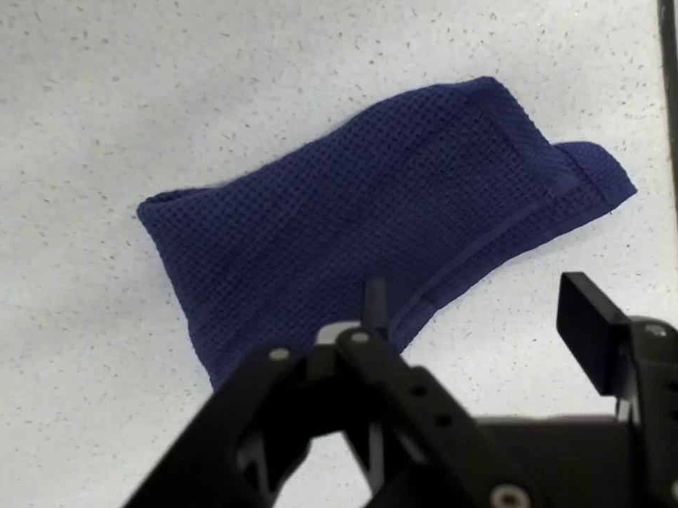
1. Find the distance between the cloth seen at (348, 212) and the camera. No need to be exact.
In camera coordinates, the cloth seen at (348, 212) has a depth of 271 mm.
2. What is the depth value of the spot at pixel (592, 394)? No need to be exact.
The depth of the spot at pixel (592, 394) is 371 mm.
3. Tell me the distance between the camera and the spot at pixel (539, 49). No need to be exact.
Along the camera's viewing axis, the spot at pixel (539, 49) is 246 mm out.
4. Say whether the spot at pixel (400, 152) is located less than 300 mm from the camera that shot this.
Yes.
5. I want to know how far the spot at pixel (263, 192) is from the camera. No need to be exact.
Judging by eye, the spot at pixel (263, 192) is 266 mm from the camera.
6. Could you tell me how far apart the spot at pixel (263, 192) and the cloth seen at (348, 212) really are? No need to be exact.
The distance from the spot at pixel (263, 192) to the cloth seen at (348, 212) is 44 mm.
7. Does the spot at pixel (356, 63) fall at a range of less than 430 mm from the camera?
Yes.
